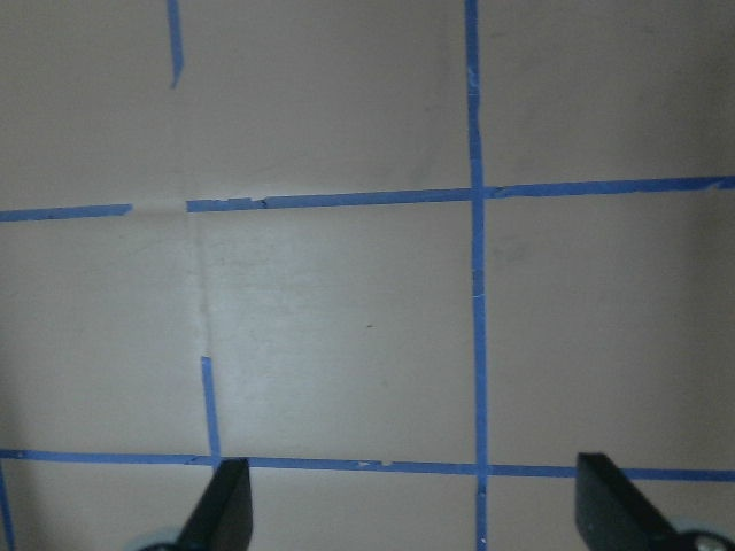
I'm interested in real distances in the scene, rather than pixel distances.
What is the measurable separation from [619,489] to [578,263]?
328 millimetres

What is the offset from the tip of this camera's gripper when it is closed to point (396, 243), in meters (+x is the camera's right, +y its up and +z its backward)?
(0.008, 0.084, -0.286)

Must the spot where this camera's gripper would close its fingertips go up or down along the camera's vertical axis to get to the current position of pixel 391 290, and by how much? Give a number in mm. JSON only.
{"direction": "up", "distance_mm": 44}

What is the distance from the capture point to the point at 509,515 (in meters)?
0.471

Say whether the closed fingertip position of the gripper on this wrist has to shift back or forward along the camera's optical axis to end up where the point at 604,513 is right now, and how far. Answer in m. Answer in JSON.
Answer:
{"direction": "back", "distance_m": 0.033}

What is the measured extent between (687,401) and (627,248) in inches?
5.39

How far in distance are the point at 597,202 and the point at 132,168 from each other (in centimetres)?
39.3

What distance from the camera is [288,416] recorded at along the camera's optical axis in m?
0.485

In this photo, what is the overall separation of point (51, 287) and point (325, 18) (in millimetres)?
350

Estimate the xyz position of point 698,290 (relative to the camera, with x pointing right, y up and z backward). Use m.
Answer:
(0.257, -0.015, -0.418)

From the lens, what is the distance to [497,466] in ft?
1.526

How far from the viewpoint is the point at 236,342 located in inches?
18.90

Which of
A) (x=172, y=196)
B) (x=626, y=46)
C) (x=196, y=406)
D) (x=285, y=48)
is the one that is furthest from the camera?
(x=196, y=406)

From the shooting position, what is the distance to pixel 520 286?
43.7cm

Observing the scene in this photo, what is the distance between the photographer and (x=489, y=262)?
437mm

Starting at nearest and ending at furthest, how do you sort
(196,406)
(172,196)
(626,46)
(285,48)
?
(626,46)
(285,48)
(172,196)
(196,406)

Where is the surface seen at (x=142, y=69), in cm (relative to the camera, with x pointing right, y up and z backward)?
(-19.7, 17.3, -45.1)

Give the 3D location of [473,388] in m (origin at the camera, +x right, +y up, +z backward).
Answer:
(0.086, -0.100, -0.457)

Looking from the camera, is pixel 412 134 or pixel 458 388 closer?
pixel 412 134

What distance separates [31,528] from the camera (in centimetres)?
54.7

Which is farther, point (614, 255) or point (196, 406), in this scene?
point (196, 406)

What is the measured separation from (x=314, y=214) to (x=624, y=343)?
0.278 metres

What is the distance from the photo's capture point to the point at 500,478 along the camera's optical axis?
1.531ft

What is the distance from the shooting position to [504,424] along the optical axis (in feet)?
1.503

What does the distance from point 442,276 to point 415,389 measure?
104 mm

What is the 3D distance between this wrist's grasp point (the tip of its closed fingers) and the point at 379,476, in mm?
347
